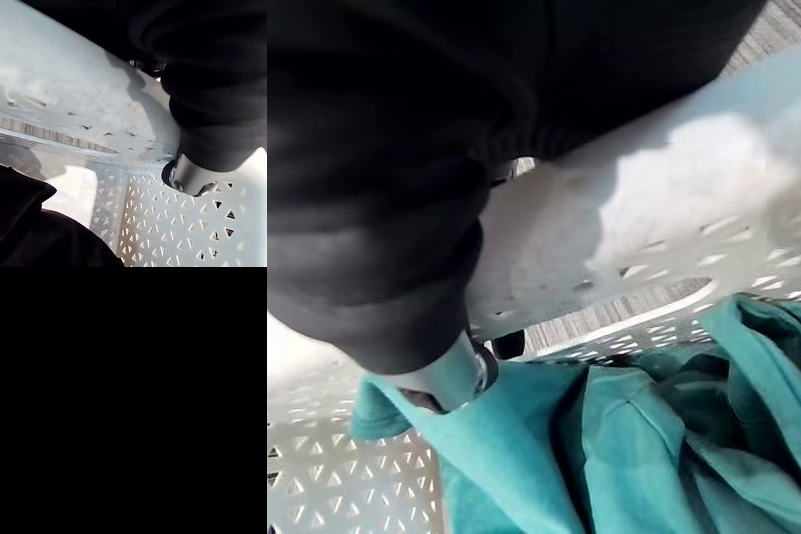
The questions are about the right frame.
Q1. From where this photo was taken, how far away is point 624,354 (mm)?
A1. 178 millimeters

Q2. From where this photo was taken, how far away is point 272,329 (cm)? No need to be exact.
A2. 10 centimeters

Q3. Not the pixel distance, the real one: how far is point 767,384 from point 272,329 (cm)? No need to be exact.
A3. 17 centimeters

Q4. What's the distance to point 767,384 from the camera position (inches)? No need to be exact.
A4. 5 inches

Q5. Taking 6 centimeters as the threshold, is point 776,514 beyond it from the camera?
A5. yes

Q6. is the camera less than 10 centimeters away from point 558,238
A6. yes

